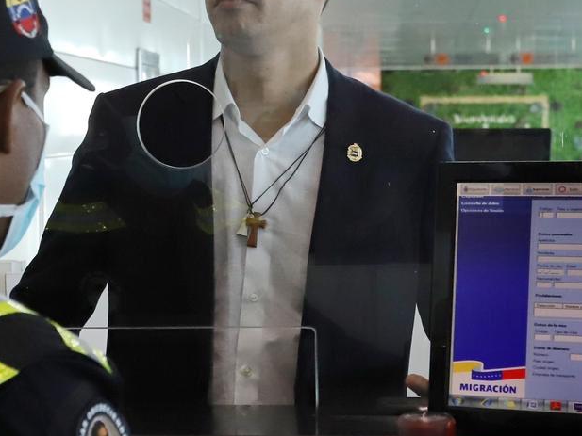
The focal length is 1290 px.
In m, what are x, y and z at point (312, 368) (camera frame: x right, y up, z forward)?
(0.03, -0.24, 2.04)

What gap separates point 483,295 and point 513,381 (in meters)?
0.11

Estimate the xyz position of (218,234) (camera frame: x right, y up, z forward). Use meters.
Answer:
(-0.12, -0.03, 2.18)

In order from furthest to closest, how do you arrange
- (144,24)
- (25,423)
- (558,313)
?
(144,24) → (558,313) → (25,423)

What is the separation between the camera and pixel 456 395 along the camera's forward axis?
5.12 feet

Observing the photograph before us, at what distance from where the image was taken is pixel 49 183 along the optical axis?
2.23 meters

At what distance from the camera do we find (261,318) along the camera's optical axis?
6.99ft

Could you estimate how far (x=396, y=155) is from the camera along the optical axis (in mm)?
2134

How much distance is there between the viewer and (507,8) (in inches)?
111

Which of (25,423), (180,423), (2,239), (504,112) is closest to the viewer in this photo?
(25,423)

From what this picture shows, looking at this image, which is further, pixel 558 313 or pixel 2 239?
pixel 558 313

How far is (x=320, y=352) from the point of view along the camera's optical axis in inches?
84.0

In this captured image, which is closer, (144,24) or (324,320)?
(324,320)

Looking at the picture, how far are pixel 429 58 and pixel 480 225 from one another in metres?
1.26

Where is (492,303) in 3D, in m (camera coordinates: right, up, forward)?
(0.24, -0.10, 1.54)

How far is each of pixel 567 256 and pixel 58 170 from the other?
1091 mm

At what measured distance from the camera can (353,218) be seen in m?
2.14

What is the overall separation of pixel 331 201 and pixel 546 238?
653 millimetres

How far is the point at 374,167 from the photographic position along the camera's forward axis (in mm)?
2131

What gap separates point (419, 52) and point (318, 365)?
84cm

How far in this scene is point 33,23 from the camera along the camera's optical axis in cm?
109

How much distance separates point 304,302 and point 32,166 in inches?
42.7

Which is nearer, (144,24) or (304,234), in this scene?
(304,234)
